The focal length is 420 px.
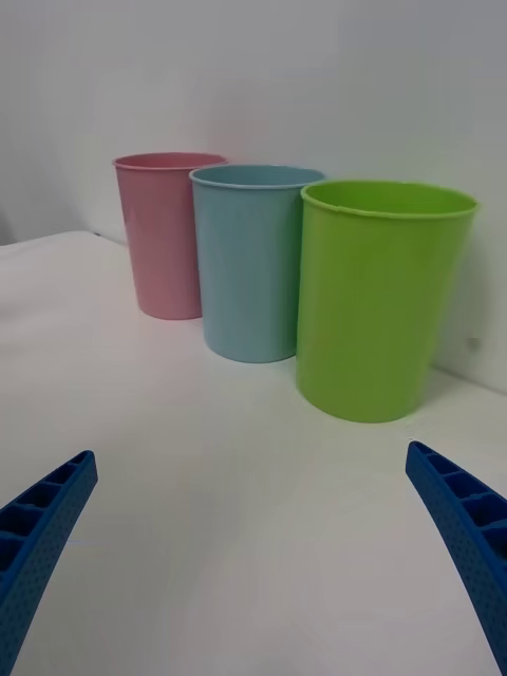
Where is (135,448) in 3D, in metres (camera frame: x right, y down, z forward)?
(-0.111, 0.105, 0.408)

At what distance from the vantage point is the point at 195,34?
23.32 inches

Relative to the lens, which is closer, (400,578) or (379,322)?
(400,578)

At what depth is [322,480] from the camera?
0.38m

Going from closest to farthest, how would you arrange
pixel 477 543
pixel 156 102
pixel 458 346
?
pixel 477 543 < pixel 458 346 < pixel 156 102

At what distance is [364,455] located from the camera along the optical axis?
402 millimetres

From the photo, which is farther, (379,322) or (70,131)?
(70,131)

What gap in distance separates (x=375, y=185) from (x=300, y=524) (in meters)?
0.36

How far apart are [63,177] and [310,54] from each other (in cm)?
76.1

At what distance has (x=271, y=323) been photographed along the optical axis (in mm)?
513

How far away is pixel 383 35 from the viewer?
432mm

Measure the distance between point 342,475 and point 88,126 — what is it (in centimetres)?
86.8

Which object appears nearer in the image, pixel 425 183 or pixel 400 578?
pixel 400 578

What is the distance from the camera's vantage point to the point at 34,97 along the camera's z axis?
0.98 metres

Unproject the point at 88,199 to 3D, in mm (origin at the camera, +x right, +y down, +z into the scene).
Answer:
(-385, -340, 987)

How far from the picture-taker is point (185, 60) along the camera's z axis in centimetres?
62.5

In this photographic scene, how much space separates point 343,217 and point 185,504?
27.7cm

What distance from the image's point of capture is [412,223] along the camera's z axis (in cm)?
32.9

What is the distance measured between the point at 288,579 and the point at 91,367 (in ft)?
1.16

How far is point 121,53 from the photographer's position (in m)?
0.71

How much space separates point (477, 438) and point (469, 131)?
0.31 metres

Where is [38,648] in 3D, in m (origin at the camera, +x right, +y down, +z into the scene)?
(-0.133, 0.194, 0.260)

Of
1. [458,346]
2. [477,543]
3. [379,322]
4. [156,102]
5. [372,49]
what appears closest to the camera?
[477,543]
